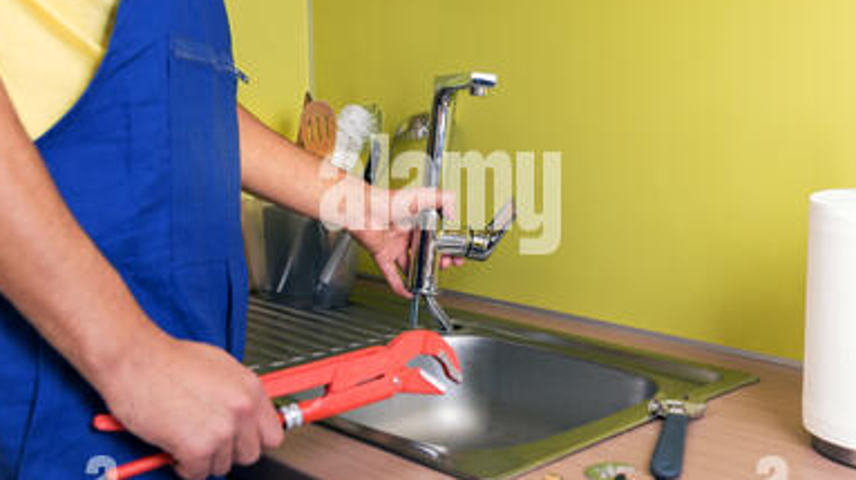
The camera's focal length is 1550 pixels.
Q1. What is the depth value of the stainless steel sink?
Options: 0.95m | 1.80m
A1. 1.80m

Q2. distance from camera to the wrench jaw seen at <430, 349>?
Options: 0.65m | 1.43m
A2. 1.43m

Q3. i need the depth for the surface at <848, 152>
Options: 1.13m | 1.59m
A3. 1.59m

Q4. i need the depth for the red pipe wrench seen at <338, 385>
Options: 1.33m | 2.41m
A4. 1.33m

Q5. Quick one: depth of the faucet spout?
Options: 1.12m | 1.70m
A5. 1.70m

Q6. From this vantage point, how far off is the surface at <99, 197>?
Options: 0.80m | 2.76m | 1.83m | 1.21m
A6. 1.21m

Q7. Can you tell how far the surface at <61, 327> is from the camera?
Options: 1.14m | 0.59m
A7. 1.14m

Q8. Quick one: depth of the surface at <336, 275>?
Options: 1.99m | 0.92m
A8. 1.99m

